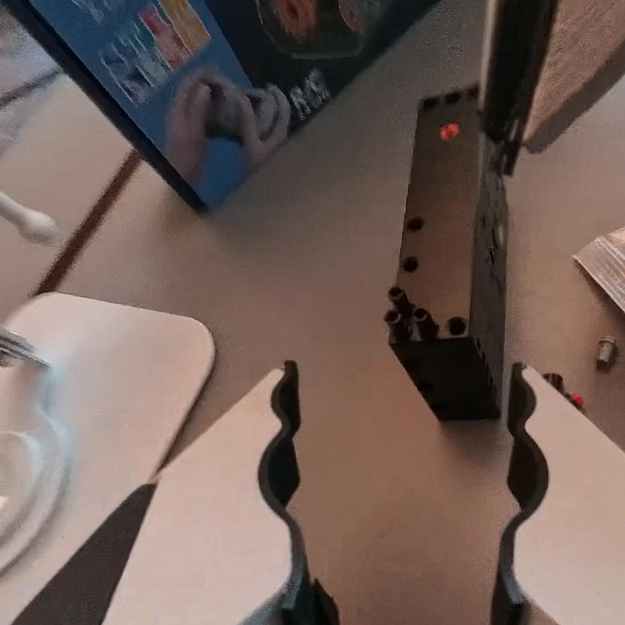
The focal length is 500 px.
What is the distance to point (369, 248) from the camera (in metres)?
0.252

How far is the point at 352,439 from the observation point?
0.642 feet

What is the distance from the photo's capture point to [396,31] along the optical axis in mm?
334

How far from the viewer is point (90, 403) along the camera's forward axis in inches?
10.83

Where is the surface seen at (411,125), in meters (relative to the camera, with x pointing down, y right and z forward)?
(-0.095, 0.056, 0.288)

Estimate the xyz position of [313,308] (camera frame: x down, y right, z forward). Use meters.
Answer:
(0.000, 0.003, 0.247)

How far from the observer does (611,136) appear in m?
0.222

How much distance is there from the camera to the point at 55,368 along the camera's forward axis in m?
0.305

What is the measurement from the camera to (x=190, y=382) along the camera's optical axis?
0.824ft

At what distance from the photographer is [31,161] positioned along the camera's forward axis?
476 millimetres

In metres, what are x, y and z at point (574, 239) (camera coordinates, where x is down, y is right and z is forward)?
(-0.029, 0.108, 0.200)

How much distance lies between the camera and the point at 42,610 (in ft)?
0.228

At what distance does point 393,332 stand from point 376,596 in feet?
0.299
